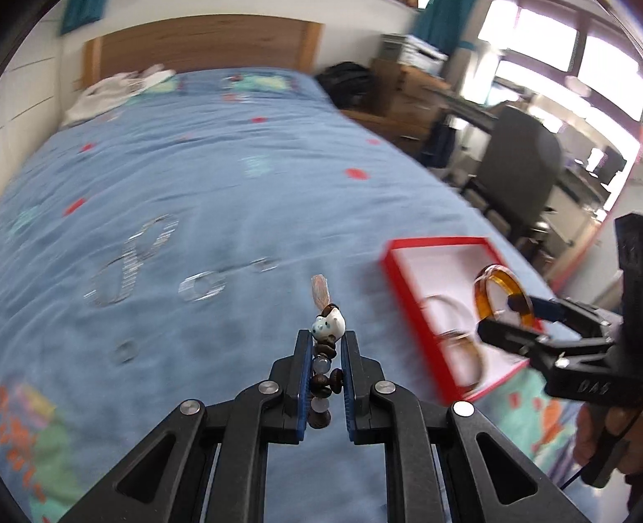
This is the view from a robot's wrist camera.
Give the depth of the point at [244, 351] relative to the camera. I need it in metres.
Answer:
0.21m.
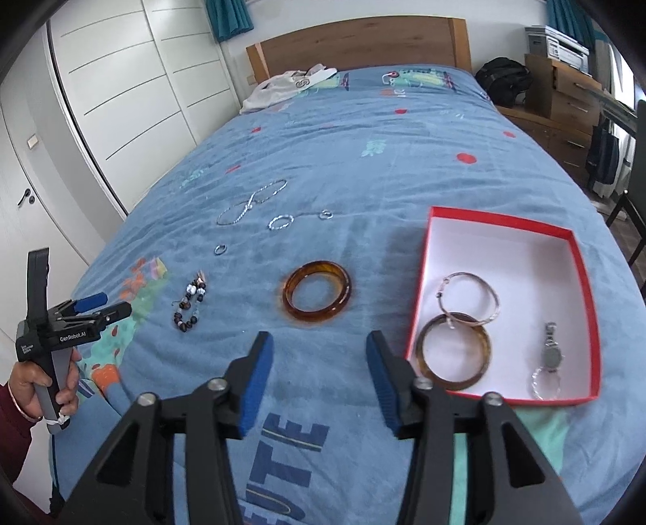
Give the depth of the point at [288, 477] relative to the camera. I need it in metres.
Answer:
0.16m.
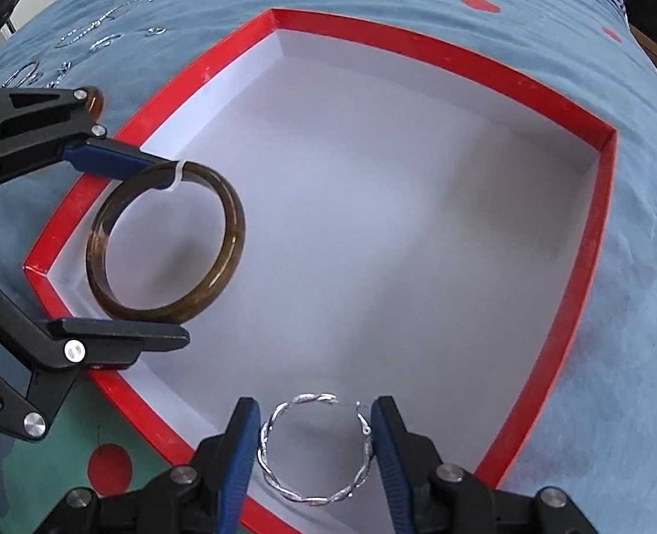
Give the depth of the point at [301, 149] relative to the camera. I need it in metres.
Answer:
0.17m.
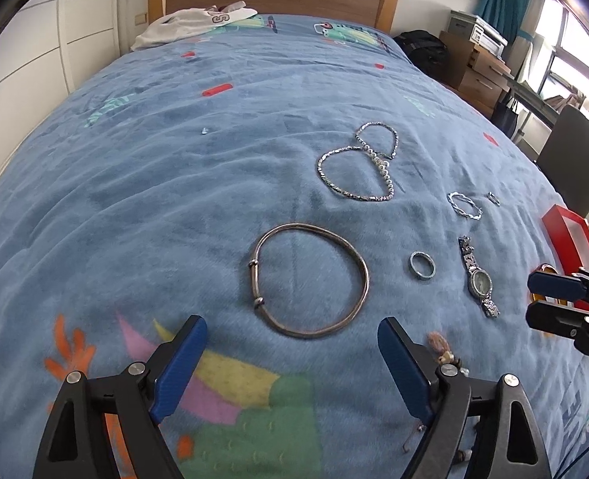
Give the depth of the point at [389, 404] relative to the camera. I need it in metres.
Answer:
0.10m.
